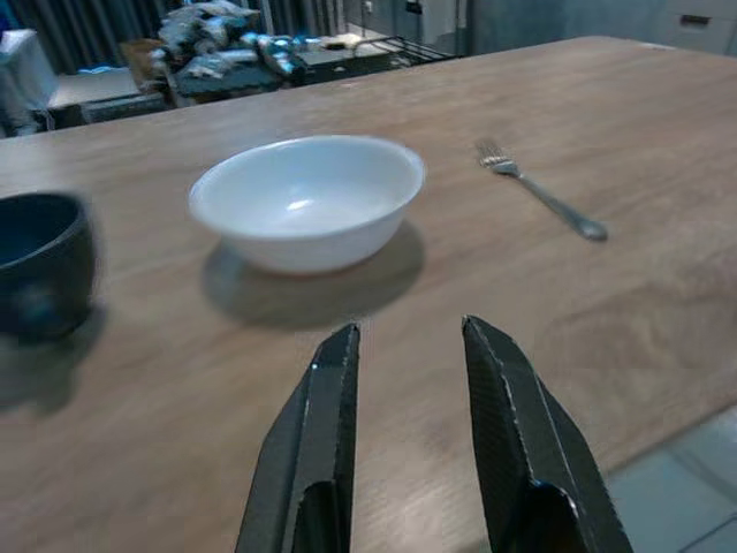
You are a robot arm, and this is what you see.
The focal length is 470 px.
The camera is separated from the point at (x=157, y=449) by 20.2 cm.
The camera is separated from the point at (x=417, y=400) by 21.3 cm.
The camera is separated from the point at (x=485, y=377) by 8.6 cm.
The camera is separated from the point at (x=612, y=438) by 19.3 cm.
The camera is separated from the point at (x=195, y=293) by 29.0 cm.
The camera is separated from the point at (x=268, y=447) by 7.2 cm.
